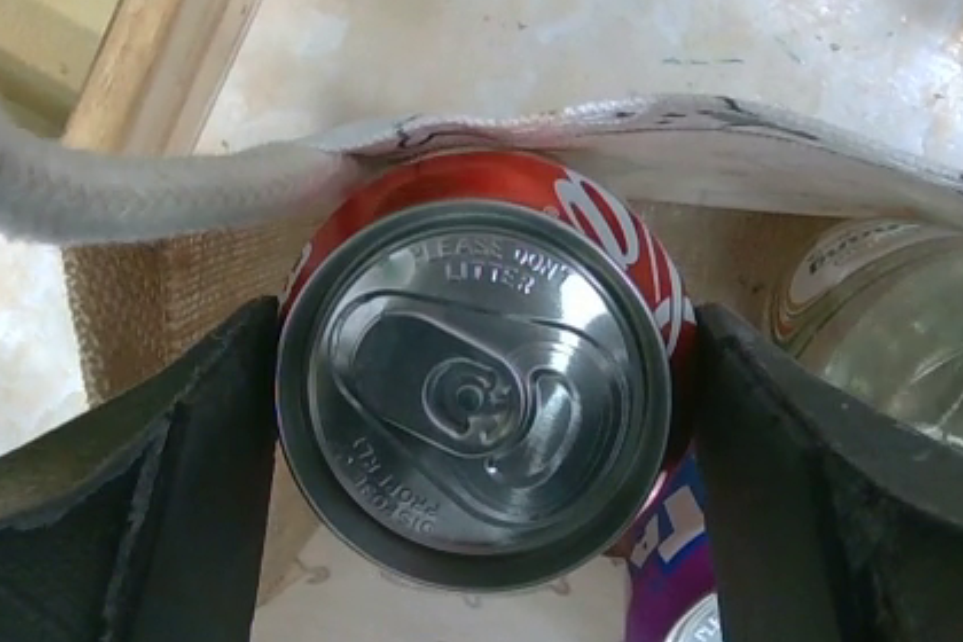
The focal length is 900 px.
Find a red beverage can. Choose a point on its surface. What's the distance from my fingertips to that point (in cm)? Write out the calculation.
Where the fingertips would meet: pixel (491, 327), depth ≈ 14.9 cm
Red beverage can: pixel (487, 358), depth ≈ 11.8 cm
Ahead = object depth - fingertip depth = 11.8 - 14.9 = -3.1 cm
Right of the fingertips ≈ -0.1 cm
Down from the fingertips ≈ 0.0 cm
Distance = √(ahead² + right² + down²) = √((-3.1)² + (-0.1)² + 0.0²) = 3.1 cm
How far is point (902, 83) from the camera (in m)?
0.268
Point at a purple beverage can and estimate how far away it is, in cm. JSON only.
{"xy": [670, 636], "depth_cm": 17.8}
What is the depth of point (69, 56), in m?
0.303
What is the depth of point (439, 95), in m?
0.290
